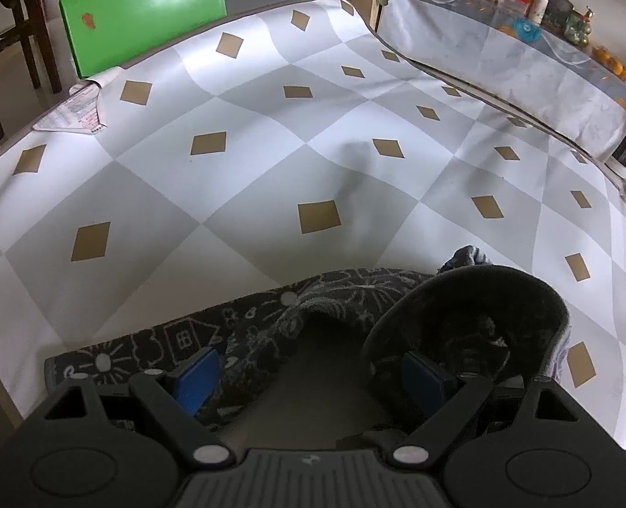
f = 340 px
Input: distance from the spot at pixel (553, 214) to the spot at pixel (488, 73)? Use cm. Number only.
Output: 110.7
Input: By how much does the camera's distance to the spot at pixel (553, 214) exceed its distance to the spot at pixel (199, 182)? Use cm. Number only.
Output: 8.5
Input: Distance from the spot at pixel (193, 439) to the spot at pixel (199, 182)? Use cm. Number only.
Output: 34.8
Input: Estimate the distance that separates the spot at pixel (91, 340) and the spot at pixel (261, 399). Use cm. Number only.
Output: 16.7
